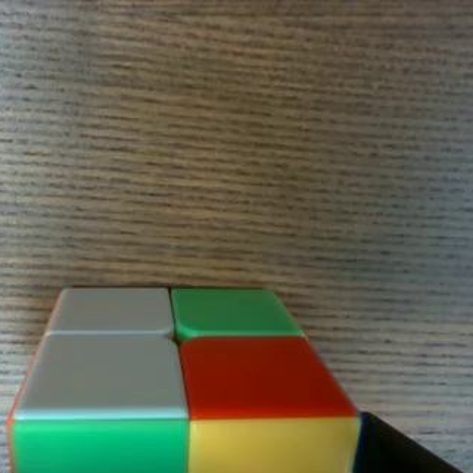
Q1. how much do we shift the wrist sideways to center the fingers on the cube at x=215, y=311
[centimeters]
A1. The off-center distance of the cube at x=215, y=311 from the gripper centerline is 1.0 centimeters to the right.

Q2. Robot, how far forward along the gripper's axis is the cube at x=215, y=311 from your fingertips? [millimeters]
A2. Ignoring sideways offset, the cube at x=215, y=311 is ahead of the fingertips along the approach axis by 13 millimeters.

